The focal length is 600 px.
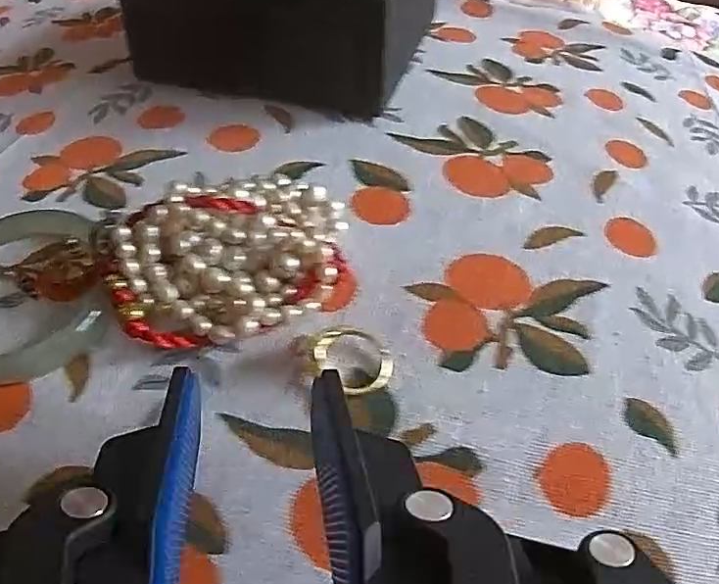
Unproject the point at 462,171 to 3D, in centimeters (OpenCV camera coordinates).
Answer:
(4.1, -4.5, 22.8)

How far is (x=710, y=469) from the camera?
0.14 meters

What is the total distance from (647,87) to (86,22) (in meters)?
0.34

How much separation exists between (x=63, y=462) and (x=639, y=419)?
6.10 inches

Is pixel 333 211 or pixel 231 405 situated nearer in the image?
pixel 231 405

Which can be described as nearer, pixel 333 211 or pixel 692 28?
pixel 333 211

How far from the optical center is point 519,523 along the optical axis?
0.14 metres

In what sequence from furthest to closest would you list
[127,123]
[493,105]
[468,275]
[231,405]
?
[493,105] → [127,123] → [468,275] → [231,405]

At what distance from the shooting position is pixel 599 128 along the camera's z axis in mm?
256

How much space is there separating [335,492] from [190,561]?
0.187ft

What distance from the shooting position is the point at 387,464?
3.66 inches

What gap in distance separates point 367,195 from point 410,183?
0.02 metres

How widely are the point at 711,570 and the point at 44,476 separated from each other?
17.3cm

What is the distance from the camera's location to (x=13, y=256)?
7.26 inches

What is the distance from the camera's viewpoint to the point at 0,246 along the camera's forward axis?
0.614ft

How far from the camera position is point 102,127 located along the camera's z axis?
0.24 meters

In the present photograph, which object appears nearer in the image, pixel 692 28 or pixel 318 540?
pixel 318 540

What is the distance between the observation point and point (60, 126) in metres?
0.24

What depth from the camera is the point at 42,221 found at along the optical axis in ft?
0.64

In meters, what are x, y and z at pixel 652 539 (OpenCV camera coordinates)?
(0.076, 0.063, 0.131)

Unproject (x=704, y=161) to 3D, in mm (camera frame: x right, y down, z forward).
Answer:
(165, -56, 246)

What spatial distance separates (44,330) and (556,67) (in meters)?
0.28

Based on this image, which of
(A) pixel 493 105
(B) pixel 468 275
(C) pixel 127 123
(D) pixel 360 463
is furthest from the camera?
(A) pixel 493 105
